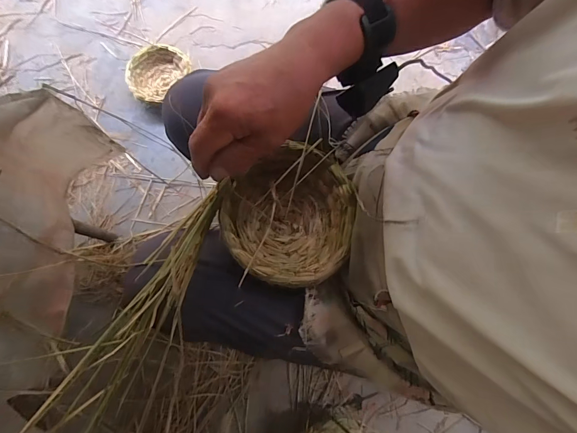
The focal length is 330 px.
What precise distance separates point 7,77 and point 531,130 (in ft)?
4.036

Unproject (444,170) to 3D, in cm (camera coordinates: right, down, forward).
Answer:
(13.4, -3.9, 28.4)

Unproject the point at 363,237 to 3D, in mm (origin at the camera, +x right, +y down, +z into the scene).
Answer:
(84, 24, 371)

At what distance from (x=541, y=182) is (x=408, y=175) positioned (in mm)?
105

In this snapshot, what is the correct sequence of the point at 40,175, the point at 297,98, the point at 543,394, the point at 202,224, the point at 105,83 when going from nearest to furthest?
the point at 543,394 → the point at 297,98 → the point at 202,224 → the point at 40,175 → the point at 105,83

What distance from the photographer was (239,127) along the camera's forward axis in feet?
0.892

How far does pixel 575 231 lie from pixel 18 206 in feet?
2.230

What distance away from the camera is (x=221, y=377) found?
0.815 metres

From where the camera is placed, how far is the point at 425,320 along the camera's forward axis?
281mm

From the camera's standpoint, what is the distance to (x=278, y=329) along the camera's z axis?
39.3 centimetres

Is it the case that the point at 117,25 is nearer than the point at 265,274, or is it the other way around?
the point at 265,274

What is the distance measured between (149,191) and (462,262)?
837 millimetres

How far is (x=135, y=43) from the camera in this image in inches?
39.43

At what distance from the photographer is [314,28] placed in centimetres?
28.2

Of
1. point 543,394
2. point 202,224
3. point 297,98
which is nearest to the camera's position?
point 543,394

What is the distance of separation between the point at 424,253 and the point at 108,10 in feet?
3.972

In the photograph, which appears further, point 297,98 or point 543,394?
point 297,98

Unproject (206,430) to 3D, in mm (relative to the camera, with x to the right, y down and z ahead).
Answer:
(-198, 512, 792)

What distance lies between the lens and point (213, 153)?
0.290m

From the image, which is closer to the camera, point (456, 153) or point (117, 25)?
point (456, 153)

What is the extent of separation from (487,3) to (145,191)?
838mm

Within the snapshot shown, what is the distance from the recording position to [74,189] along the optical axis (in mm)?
899

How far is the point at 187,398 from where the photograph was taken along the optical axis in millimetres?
791
